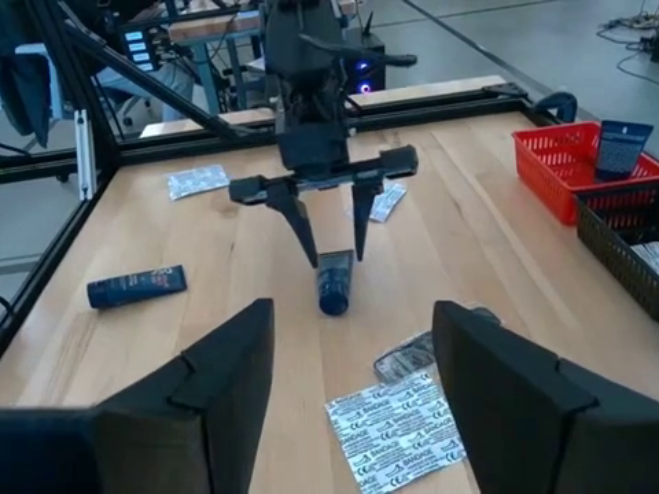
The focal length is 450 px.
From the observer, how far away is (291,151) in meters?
0.389

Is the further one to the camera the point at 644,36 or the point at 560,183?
the point at 644,36

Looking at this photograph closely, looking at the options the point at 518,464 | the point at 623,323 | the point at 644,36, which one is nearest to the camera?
the point at 518,464

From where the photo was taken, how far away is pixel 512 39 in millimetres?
3803

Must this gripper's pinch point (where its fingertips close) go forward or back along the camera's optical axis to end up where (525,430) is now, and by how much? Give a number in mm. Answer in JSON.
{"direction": "back", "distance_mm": 39}

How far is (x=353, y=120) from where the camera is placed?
788mm

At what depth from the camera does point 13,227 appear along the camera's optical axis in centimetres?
226.0

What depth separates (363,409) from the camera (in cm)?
35.9

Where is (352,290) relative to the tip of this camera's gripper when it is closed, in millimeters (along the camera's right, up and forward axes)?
(16, -27, 360)

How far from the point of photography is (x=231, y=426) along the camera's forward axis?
0.232ft

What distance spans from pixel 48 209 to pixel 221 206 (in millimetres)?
2218

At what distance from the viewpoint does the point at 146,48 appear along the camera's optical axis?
6.081 ft

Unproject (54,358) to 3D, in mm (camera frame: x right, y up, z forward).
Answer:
(-274, -111, 434)

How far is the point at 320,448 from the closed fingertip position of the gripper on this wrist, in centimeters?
26.4

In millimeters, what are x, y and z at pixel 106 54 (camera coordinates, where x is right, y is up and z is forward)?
(-346, 299, 675)

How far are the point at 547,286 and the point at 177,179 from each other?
549 millimetres

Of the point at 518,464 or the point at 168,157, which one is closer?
the point at 518,464

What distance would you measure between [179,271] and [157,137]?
15.71 inches

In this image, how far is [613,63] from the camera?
3.125m

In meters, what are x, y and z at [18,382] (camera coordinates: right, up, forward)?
(-0.298, -0.130, 0.416)

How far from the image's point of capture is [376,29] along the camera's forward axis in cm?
454.4

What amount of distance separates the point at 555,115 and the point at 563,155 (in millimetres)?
150

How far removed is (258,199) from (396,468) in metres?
0.265

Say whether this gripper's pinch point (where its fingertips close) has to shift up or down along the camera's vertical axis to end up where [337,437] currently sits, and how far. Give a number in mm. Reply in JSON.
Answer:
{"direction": "down", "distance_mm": 128}

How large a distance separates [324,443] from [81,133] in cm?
62.9

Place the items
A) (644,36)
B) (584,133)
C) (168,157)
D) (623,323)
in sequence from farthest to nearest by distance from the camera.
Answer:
(644,36) → (168,157) → (584,133) → (623,323)

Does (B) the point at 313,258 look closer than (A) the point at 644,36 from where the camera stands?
Yes
